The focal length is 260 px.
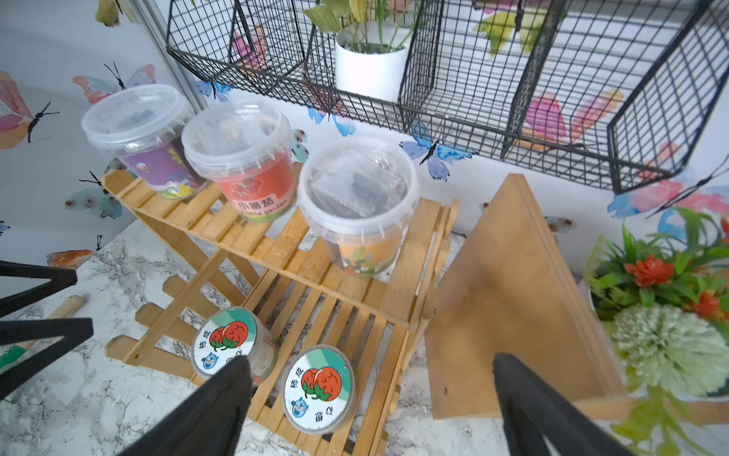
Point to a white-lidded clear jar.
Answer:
[215, 335]

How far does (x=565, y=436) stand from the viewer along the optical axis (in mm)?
65

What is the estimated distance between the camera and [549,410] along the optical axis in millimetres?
70

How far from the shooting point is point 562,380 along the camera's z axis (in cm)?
15.0

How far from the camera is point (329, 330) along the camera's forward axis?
429 millimetres

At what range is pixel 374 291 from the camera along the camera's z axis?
17.8 cm

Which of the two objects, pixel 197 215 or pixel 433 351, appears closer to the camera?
pixel 197 215

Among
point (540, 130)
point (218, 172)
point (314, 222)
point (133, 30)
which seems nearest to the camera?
point (314, 222)

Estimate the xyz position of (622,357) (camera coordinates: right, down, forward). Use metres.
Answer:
(0.226, 0.108, 0.225)

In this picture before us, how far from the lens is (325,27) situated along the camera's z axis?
0.26m

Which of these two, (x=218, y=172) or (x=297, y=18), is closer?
(x=218, y=172)

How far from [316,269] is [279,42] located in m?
0.41

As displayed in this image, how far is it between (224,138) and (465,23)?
12.89 inches

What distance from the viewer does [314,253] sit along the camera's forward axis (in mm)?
193

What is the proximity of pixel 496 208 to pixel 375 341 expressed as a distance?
0.28 metres

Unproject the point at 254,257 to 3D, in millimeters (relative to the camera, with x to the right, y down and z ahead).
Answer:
(-86, 22, 196)

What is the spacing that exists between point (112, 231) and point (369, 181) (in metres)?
0.76

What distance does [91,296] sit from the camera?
475mm
